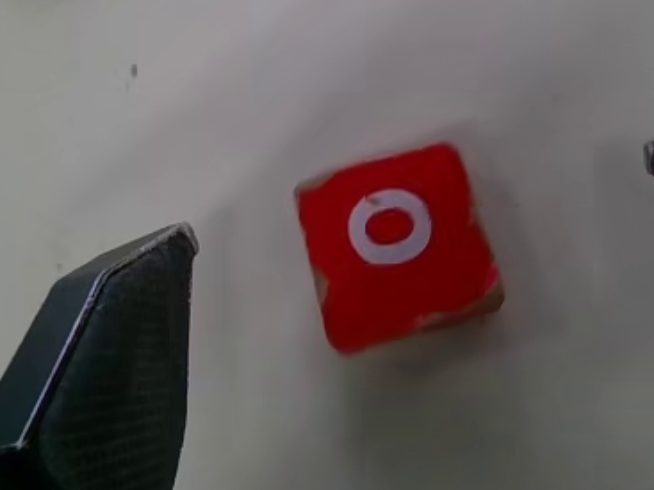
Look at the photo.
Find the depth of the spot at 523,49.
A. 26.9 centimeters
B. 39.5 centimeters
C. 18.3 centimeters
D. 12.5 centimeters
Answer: D. 12.5 centimeters
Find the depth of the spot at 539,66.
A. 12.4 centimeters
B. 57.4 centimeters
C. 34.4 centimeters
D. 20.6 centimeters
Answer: A. 12.4 centimeters
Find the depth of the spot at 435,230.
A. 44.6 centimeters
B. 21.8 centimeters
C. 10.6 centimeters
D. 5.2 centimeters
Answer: C. 10.6 centimeters
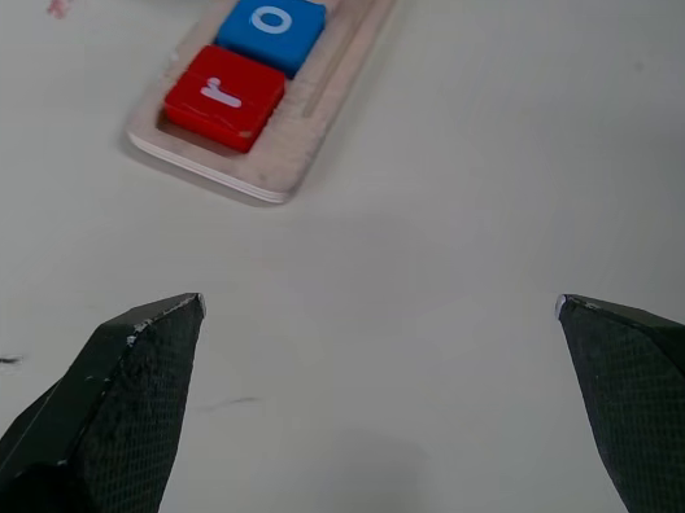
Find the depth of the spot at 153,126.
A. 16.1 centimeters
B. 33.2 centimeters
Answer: A. 16.1 centimeters
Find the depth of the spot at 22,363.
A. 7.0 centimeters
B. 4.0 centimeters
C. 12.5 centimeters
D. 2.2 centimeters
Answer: C. 12.5 centimeters
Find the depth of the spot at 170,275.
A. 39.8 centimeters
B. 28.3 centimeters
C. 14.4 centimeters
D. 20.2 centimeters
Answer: C. 14.4 centimeters
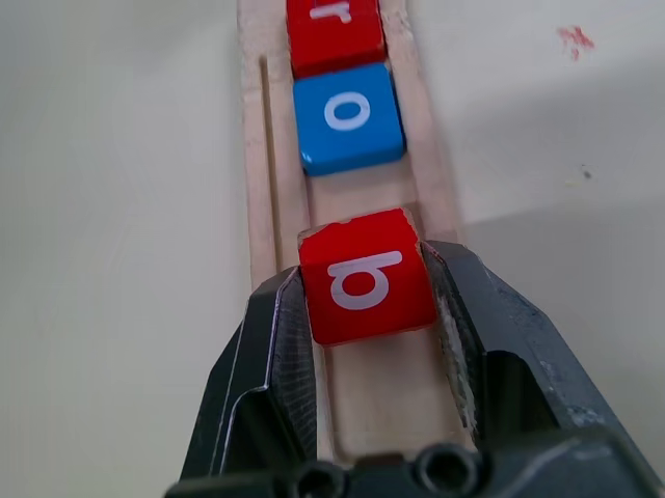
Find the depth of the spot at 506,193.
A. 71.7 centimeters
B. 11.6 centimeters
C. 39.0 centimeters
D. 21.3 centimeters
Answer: B. 11.6 centimeters
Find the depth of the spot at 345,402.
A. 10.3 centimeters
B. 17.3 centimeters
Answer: A. 10.3 centimeters
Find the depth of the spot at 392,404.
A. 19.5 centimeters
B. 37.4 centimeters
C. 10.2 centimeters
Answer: C. 10.2 centimeters
